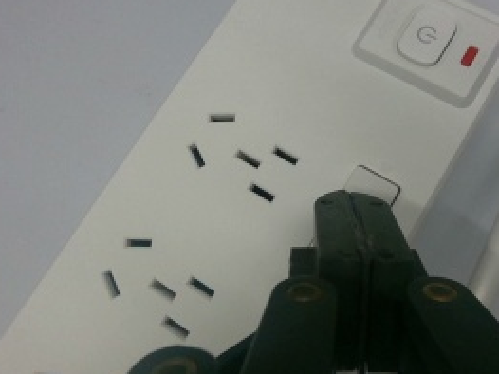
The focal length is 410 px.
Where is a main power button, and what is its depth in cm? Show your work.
Position in the image: (429, 31)
Opposite edges: (408, 24), (445, 46)
Size in the image = √((445 - 408)² + (46 - 24)²) = 43 px
Physical size ≈ 1.3 cm
Distance from the camera = focal length · physical size / size in the image = 410 · 1.3 / 43 = 12.4 cm
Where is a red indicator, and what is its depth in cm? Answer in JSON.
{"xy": [471, 54], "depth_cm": 12.0}
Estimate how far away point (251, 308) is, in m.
0.111
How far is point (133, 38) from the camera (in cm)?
16.9
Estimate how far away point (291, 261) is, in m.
0.087
